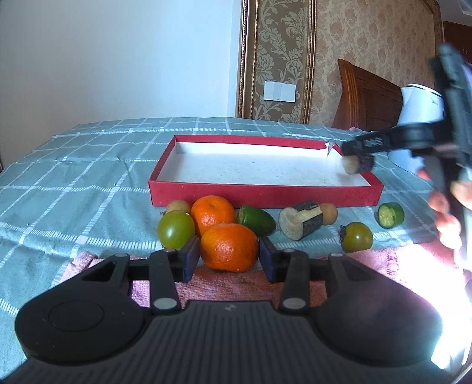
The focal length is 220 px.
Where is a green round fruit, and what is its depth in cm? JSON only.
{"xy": [176, 227], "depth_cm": 17.5}
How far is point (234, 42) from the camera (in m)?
0.810
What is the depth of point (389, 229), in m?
0.226
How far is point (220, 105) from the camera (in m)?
0.968
